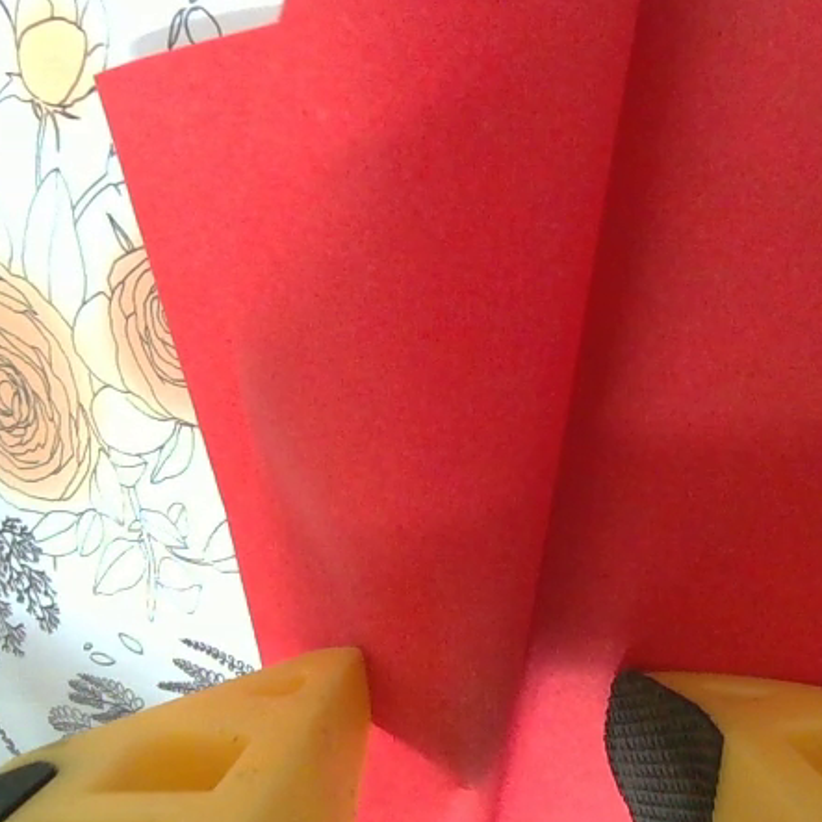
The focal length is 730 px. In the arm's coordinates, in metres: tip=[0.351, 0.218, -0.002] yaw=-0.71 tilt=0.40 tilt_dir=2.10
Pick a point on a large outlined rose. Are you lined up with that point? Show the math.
Large outlined rose: pixel (10, 377)
Going straight down, the gripper lands at: (521, 676)
Error right in the image ≈ -0.087 m
Error up in the image ≈ 0.032 m
Image right, in the arm's axes = (cos(yaw), sin(yaw)) = (cos(-0.71), sin(-0.71)) = (0.758, -0.652)
Image up, in the arm's axes = (-sin(yaw), cos(yaw)) = (0.652, 0.758)
Move = error right * image right + error up * image up = -0.087 * (0.758, -0.652) + 0.032 * (0.652, 0.758) = (-0.045, 0.081) m
Goal = tip + move = (0.351, 0.218) + (-0.045, 0.081) = (0.306, 0.299) m
Distance to move = sqrt((-0.045)^2 + 0.081^2) = 0.093 m
Lined up (within 0.02 m)? 0.093 >= 0.02, so no
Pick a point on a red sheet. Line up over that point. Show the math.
Red sheet: pixel (748, 466)
Going straight down, the gripper lands at: (521, 676)
Error right in the image ≈ 0.026 m
Error up in the image ≈ 0.033 m
Image right, in the arm's axes = (cos(yaw), sin(yaw)) = (cos(-0.71), sin(-0.71)) = (0.758, -0.652)
Image up, in the arm's axes = (-sin(yaw), cos(yaw)) = (0.652, 0.758)
Move = error right * image right + error up * image up = 0.026 * (0.758, -0.652) + 0.033 * (0.652, 0.758) = (0.041, 0.008) m
Goal = tip + move = (0.351, 0.218) + (0.041, 0.008) = (0.392, 0.226) m
Distance to move = sqrt(0.041^2 + 0.008^2) = 0.042 m
Lined up already (within 0.02 m)? 0.042 >= 0.02, so no
